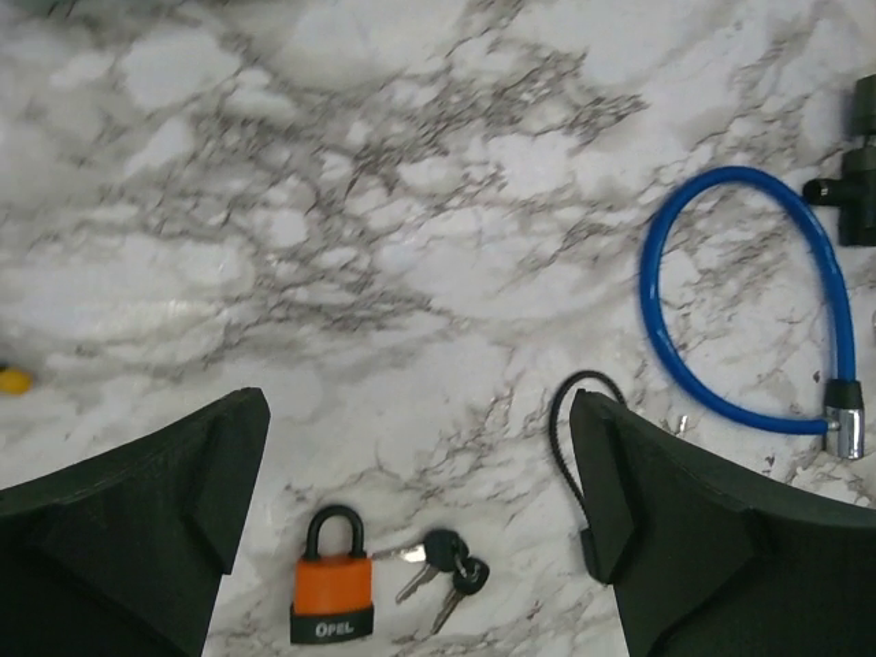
Prompt: How far am I from the key @ x=472, y=574, measured at the fingertips, in cm? No need to be exact. Leave out the unit.
Response: 23

Prompt: Compute the lateral displacement of the orange padlock from the center of the fingertips. In cm, please. No need to be exact.
Response: 5 left

